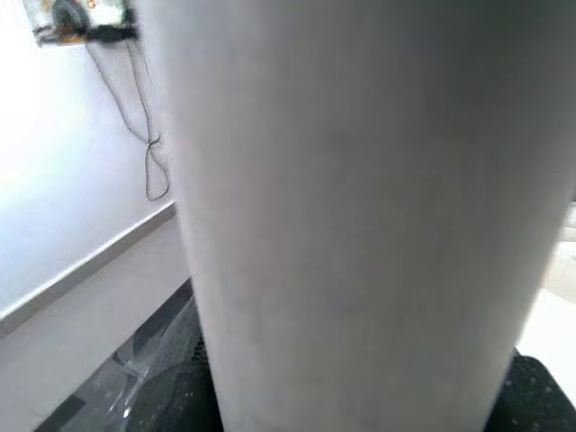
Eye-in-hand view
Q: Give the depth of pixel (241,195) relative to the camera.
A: Around 5.2 cm.
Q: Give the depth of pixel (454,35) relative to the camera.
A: Around 4.2 cm.
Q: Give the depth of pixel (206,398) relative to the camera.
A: Around 6.8 cm.
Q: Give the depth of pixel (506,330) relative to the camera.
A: Around 6.2 cm.
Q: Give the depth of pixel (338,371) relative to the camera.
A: Around 6.3 cm.
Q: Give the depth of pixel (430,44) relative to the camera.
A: Around 4.3 cm.
